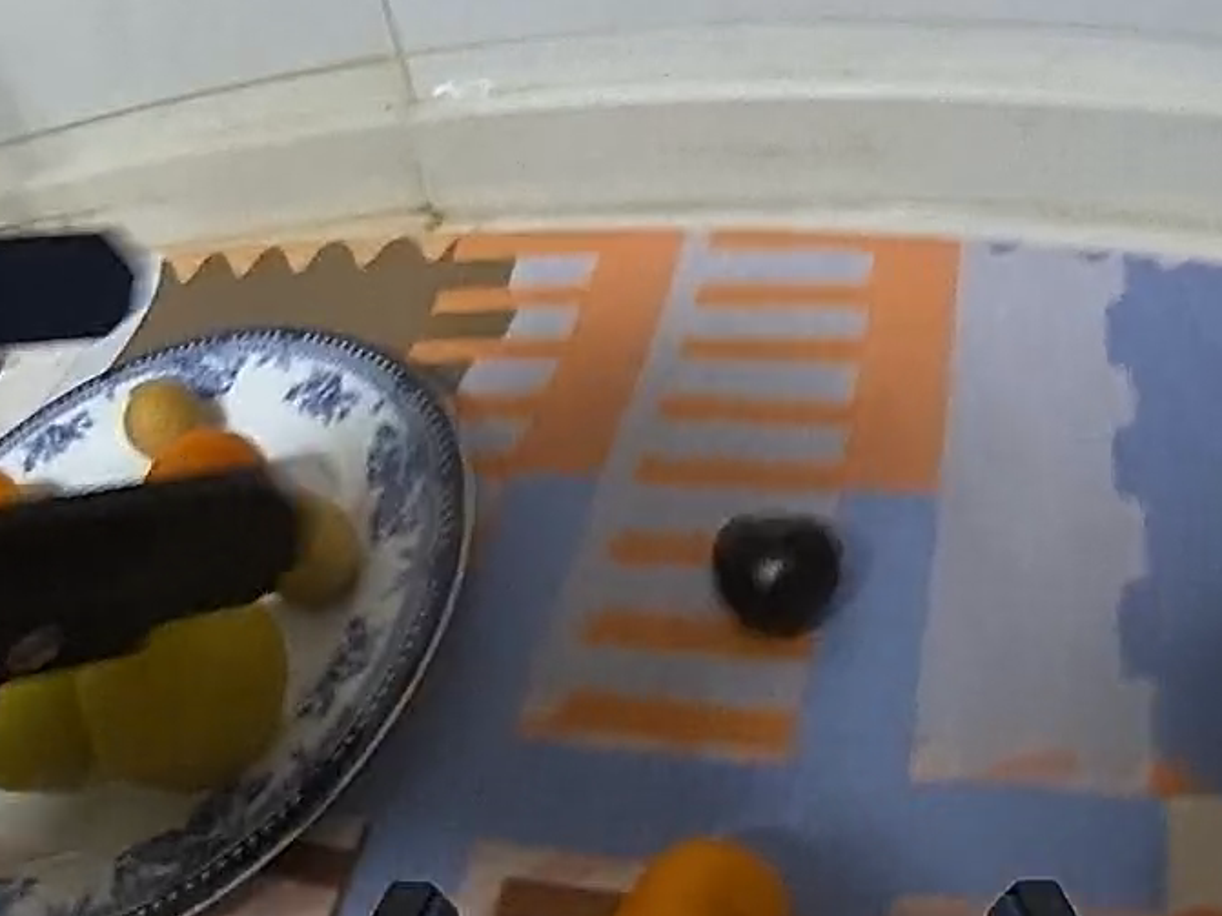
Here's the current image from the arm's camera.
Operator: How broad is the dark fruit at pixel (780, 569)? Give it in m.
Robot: 0.027 metres
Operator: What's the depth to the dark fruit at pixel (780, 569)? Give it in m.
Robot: Close to 0.235 metres.
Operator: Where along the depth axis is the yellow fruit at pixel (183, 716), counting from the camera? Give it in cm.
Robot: Roughly 21.3 centimetres from the viewpoint.
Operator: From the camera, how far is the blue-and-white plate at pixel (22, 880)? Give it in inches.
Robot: It's about 8.7 inches away.
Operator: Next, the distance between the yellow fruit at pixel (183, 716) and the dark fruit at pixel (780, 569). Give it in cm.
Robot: Around 12.9 centimetres.
